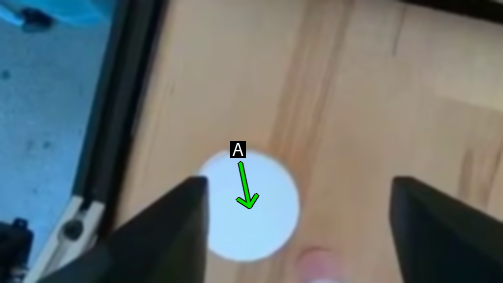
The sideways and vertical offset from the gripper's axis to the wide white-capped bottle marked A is 1.6 cm left and 5.5 cm down.
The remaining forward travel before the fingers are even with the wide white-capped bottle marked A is 8.7 cm.
